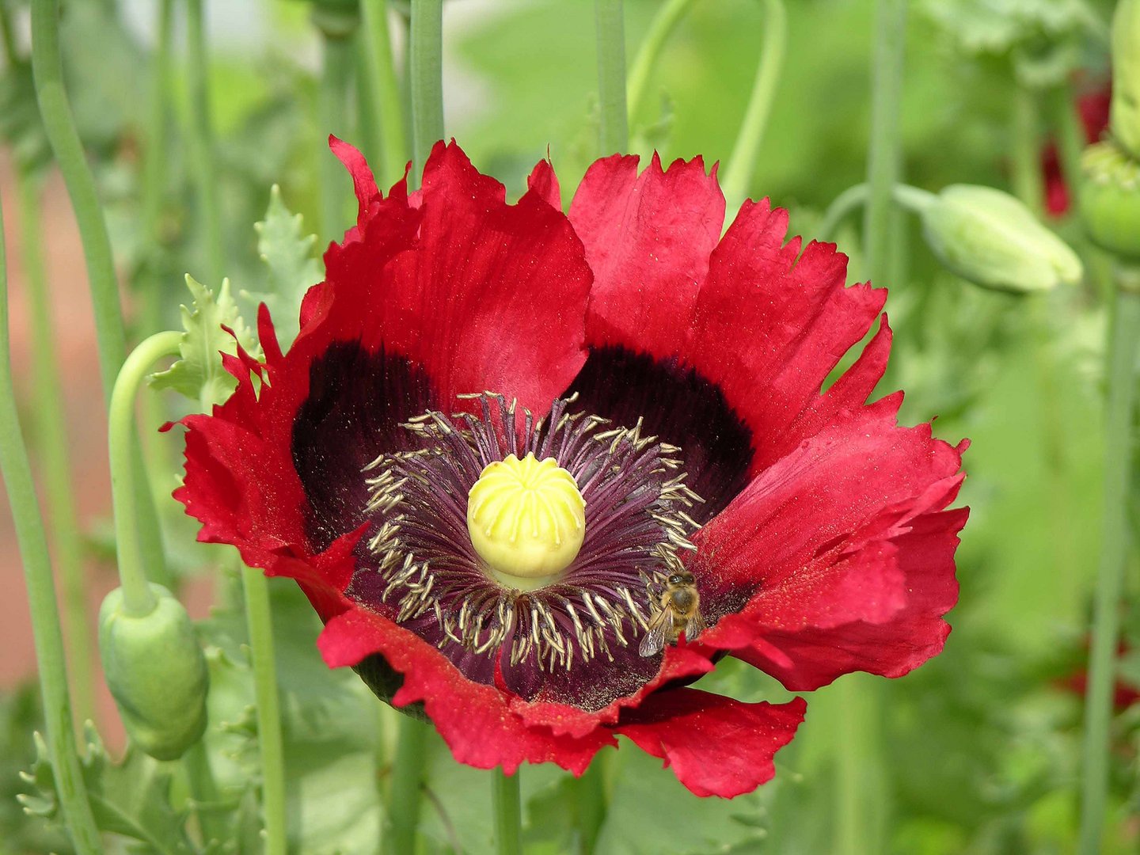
Out of the red petal at pixel <456, 699> and the dark purple flower center at pixel <496, 609>, which one is the farther away? Reply in plain English.

The dark purple flower center is further away.

Calculate the distance from the dark purple flower center at pixel <496, 609> to the surface at <695, 421>. I need it in cm. Reply in plain English.

4.4 cm or so.

From where this photo was taken, how far away is the surface at <556, 676>? I need it in cm. Reply in plain English.

33.0 cm, roughly.

What's the distance to the surface at <606, 487> from the camera position? I need it in cm. Reply in plain English.

Around 35.8 cm.

